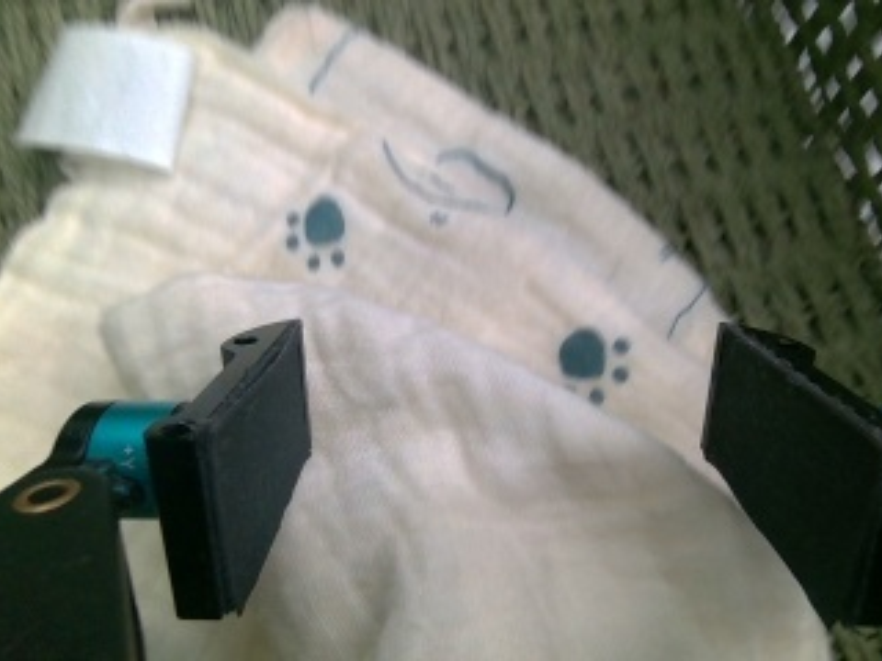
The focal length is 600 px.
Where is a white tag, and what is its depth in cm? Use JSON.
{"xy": [111, 100], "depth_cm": 15.3}
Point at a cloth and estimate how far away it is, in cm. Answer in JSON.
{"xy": [354, 185], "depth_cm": 15.7}
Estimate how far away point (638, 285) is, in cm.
15.3
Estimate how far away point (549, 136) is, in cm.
16.2
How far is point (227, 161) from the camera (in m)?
0.16
